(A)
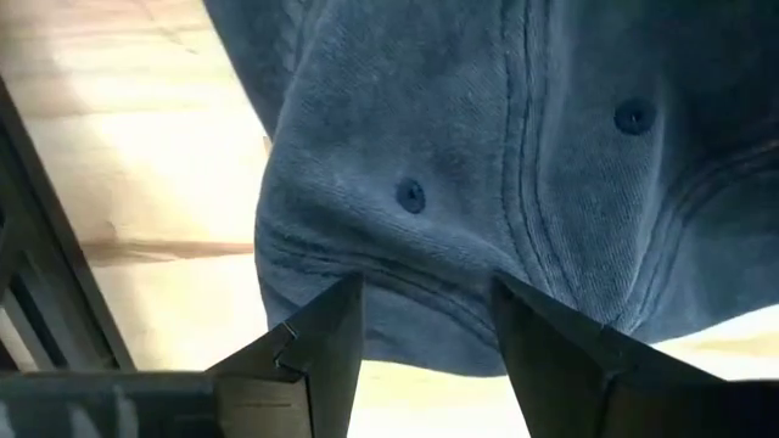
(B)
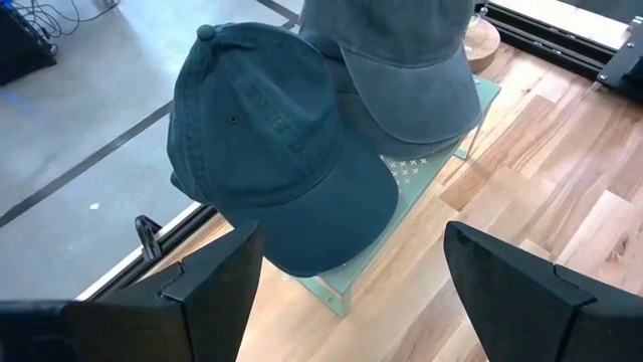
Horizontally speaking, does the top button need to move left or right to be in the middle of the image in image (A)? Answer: left
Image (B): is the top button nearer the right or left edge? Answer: left
